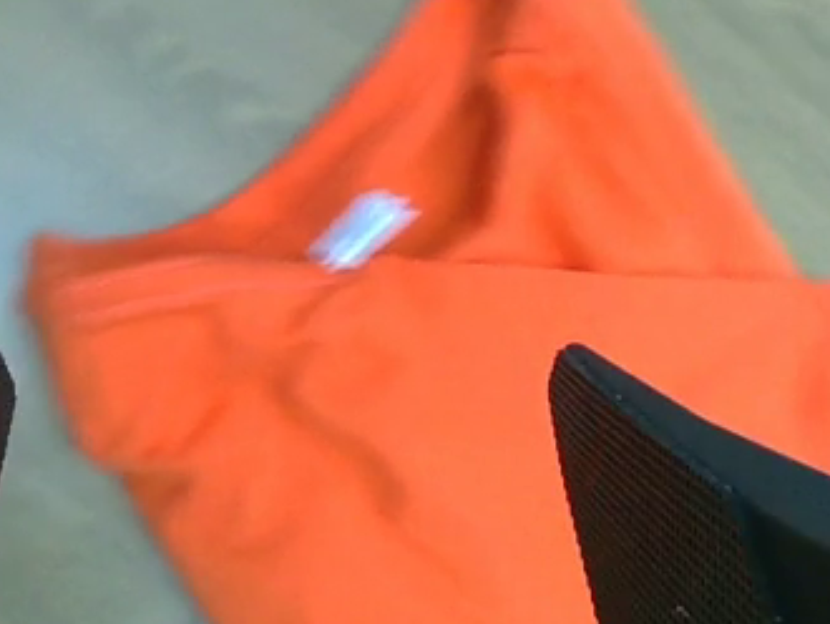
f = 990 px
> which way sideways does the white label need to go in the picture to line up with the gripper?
Left.
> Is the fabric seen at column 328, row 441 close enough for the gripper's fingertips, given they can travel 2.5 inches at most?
No.
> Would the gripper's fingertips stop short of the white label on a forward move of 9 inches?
No.
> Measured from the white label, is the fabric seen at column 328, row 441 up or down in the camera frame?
Down.
